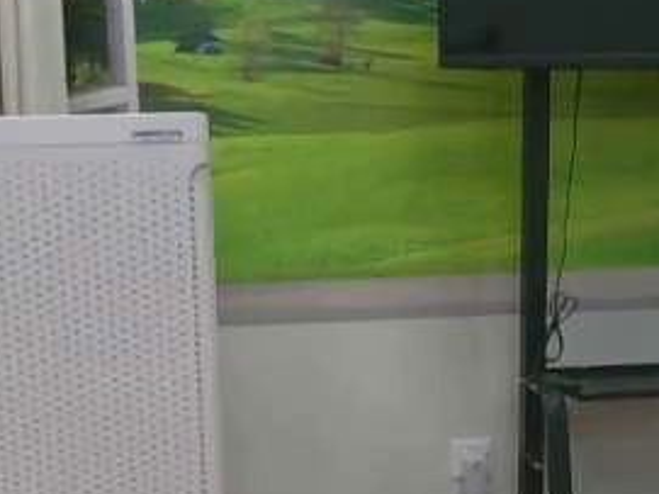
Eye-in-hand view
camera range to the spot at (436, 405) ... 1.99 m
the spot at (448, 354) depth from viewpoint ... 1.99 m
real distance the spot at (596, 6) to the spot at (108, 487) ... 1.15 m
measured depth of the spot at (596, 6) ... 1.72 m
